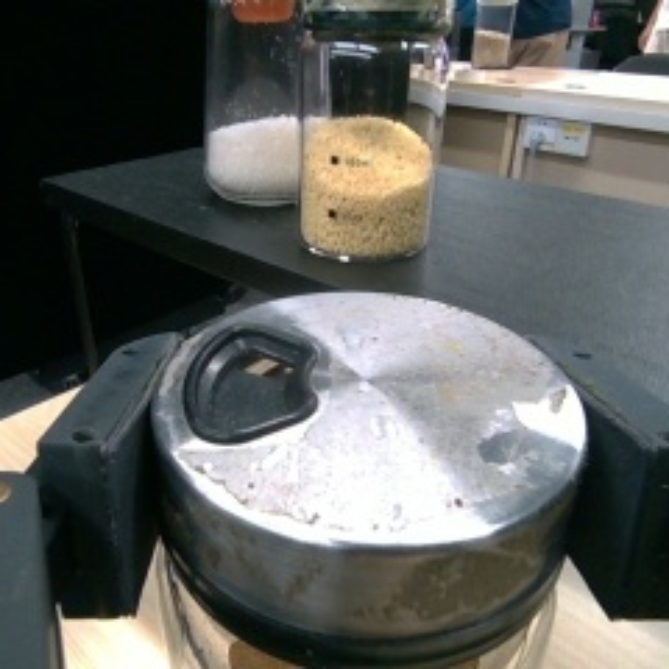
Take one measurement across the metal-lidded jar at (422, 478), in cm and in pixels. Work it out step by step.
True span ≈ 4.7 cm
Edge pixels: (166, 482), (576, 477)
Apparent span = √((576 − 166)² + (482 − 477)²) = 410 px
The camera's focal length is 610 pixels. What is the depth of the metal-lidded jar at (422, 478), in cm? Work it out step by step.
Depth = focal length × true span / apparent span = 610 × 4.7 / 410 = 7.0 cm
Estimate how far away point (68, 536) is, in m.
0.070
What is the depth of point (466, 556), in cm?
6.3
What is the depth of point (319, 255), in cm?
25.9
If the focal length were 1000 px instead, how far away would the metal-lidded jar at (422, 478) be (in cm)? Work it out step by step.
Depth = focal length × true span / apparent span = 1000 × 4.7 / 410 = 11.5 cm
